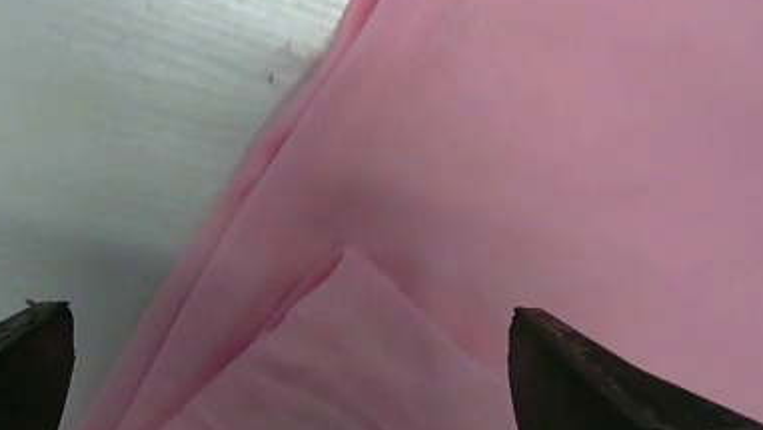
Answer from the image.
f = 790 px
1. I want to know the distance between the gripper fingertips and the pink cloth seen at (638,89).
11.1 cm
